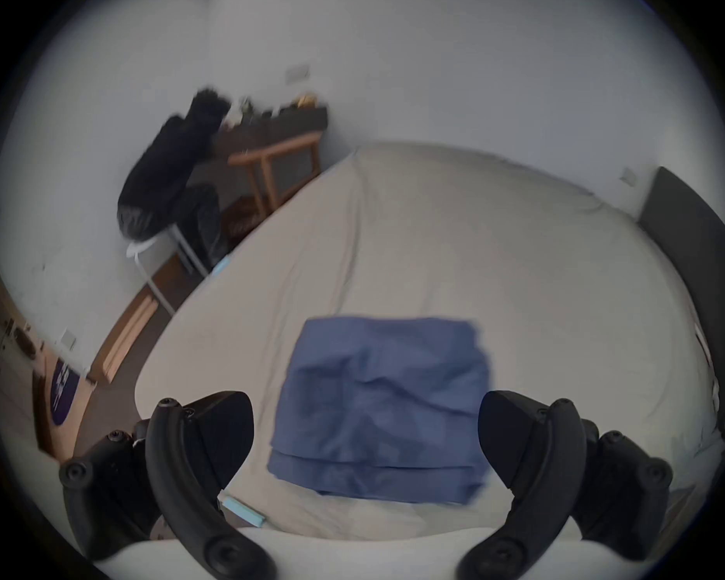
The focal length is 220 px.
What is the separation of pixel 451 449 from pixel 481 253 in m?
0.370

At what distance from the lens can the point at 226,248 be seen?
1.083m

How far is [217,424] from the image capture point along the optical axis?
58 mm

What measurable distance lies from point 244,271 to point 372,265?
0.258m

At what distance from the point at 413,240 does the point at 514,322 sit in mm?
255

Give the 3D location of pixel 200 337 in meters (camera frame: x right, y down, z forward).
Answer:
(-0.276, 0.081, 0.307)

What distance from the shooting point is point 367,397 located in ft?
0.759

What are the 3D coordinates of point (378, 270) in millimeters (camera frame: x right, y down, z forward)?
(28, -34, 388)

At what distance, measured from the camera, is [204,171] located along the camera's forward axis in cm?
89.9

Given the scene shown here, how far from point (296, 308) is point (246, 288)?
12.1 centimetres

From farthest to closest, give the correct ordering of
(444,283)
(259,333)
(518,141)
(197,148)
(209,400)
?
1. (518,141)
2. (197,148)
3. (444,283)
4. (259,333)
5. (209,400)

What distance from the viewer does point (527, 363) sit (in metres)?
0.253

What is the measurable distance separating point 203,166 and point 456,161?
130.0 cm

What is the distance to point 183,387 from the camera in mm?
247

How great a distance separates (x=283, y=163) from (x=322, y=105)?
1.779ft

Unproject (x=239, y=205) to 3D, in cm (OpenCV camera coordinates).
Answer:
(-100.0, -68.2, 153.4)

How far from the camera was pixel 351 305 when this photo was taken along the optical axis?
1.118 feet

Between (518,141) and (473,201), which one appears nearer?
(473,201)

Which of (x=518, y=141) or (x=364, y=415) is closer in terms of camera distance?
(x=364, y=415)

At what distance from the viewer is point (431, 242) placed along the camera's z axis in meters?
0.440

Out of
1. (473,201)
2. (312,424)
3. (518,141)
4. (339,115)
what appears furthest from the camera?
(339,115)

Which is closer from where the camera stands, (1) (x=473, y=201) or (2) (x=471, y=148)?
(1) (x=473, y=201)

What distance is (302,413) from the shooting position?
215 millimetres
